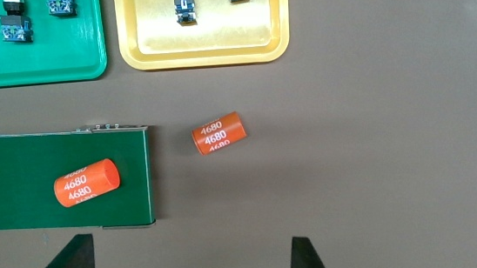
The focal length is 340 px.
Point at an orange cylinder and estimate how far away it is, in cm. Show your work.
Position in the image: (92, 181)
Opposite edges: (56, 195), (117, 170)
Apparent size = sqrt((117 - 56)^2 + (195 - 170)^2) = 66 px
Physical size ≈ 9.6 cm
Distance from the camera = focal length * physical size / apparent size = 340 * 9.6 / 66 = 49.5 cm
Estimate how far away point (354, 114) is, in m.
0.565
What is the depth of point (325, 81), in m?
0.557
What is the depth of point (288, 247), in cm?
60.5
